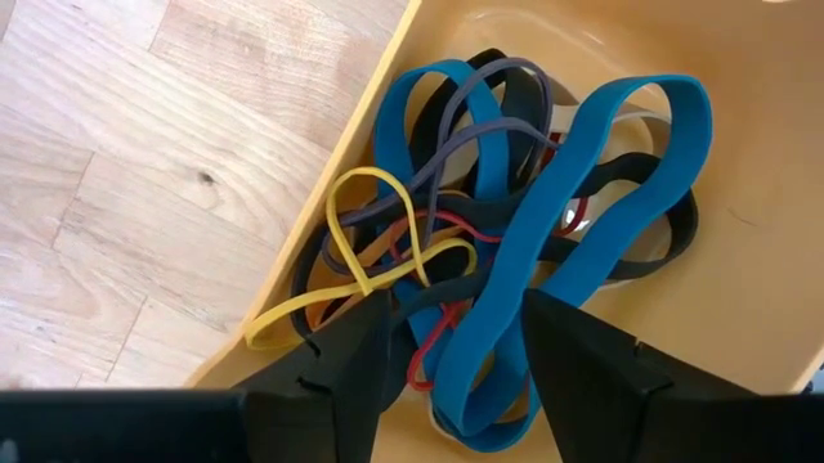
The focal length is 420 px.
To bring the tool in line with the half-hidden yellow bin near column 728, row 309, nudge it right.
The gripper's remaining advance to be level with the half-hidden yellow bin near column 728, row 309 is 0.018m.
